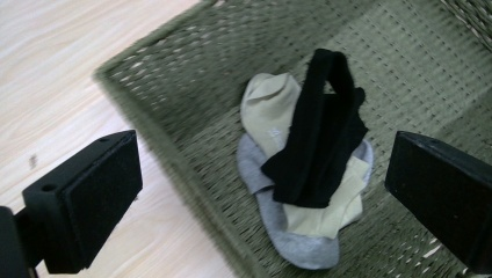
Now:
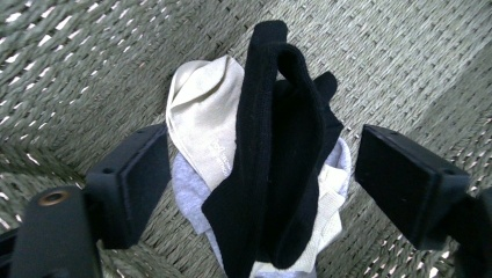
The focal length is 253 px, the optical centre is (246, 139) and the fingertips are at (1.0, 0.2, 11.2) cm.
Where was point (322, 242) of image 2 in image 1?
[345, 218]
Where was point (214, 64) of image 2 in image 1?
[278, 77]
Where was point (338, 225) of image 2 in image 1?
[359, 206]
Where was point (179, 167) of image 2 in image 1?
[245, 141]
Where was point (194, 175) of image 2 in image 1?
[256, 148]
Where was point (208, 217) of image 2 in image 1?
[266, 172]
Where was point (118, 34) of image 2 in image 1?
[224, 48]
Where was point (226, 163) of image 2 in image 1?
[280, 142]
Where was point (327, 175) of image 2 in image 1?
[354, 163]
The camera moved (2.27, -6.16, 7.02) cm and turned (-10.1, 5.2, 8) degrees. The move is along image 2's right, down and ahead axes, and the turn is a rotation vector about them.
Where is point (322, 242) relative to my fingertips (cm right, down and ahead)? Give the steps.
In image 1: (345, 218)
Lens distortion: small
With the camera's turn undone = (345, 218) rotated by (10.1, -5.2, -8) degrees = (323, 158)
Shift in y = 158 - 242 = -84 px
Pixels from centre = 158 - 139 = 19 px
Depth = (focal length × move down - pixels from centre × move ahead) / shift = (253 × (-6.16) - 19 × 7.02) / (-84) = (-1558.48 - 133.38) / (-84) = -1691.86 / (-84) = 20.1 cm
Right of the camera = (x - centre x) × depth / focal length = (322 - 246) × 20.1 / 253 = 6.0 cm
Down from the camera = (y - centre y) × depth / focal length = (242 - 139) × 20.1 / 253 = 8.2 cm
From the fingertips = (right, down, depth) - fingertips = (6.0, 8.2, 20.1) - (1.0, 0.2, 11.2) = (5.0, 8.0, 8.9) cm
Would closing now pinch that exact spot? no
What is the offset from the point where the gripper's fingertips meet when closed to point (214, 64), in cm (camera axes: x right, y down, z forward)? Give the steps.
In image 1: (278, 77)
Lens distortion: small
With the camera's turn undone = (278, 77) rotated by (10.1, -5.2, -8) degrees = (244, 25)
Shift in y = 25 - 64 = -39 px
Pixels from centre = 25 - 139 = -114 px
Depth = (focal length × move down - pixels from centre × move ahead) / shift = (253 × (-6.16) - (-114) × 7.02) / (-39) = (-1558.48 - (-800.28)) / (-39) = -758.2 / (-39) = 19.4 cm
Right of the camera = (x - centre x) × depth / focal length = (214 - 246) × 19.4 / 253 = -2.5 cm
Down from the camera = (y - centre y) × depth / focal length = (64 - 139) × 19.4 / 253 = -5.8 cm
From the fingertips = (right, down, depth) - fingertips = (-2.5, -5.8, 19.4) - (1.0, 0.2, 11.2) = (-3.5, -6.0, 8.2) cm
Would closing now pinch that exact spot? no
